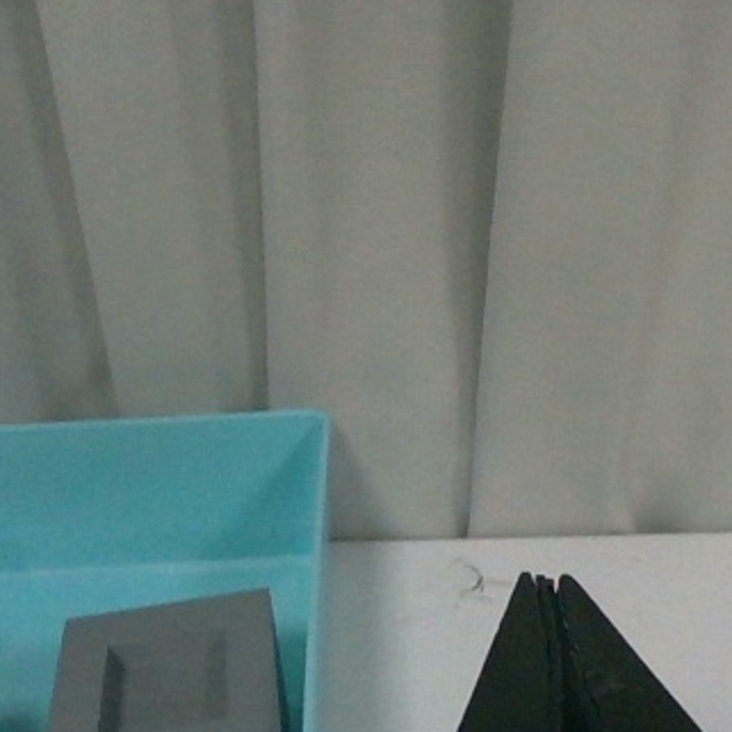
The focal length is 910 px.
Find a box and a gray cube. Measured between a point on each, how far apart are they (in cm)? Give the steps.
Box: pixel (185, 525), depth ≈ 52.6 cm
Gray cube: pixel (169, 692), depth ≈ 37.7 cm
Gap across the image ≈ 5.8 cm
Depth gap = 52.6 − 37.7 = 14.9 cm
Straight-line distance = √(gap across the image² + depth gap²) = √(5.8² + 14.9²) = 16.0 cm
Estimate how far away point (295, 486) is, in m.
0.518
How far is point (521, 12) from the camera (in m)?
0.374
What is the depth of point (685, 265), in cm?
46.1
